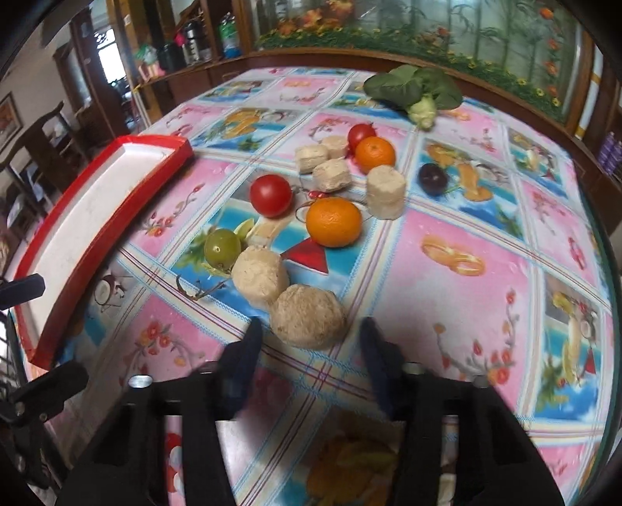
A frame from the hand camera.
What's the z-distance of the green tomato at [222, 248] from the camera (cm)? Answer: roughly 14.0 cm
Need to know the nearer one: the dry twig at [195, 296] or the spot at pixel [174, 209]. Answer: the dry twig at [195, 296]
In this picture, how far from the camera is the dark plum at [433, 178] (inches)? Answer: roughly 6.6 in
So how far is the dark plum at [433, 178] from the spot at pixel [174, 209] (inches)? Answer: roughly 9.0 in
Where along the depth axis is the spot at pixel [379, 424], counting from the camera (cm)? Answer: roughly 9.9 cm
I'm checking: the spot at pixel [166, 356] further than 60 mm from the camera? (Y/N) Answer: Y
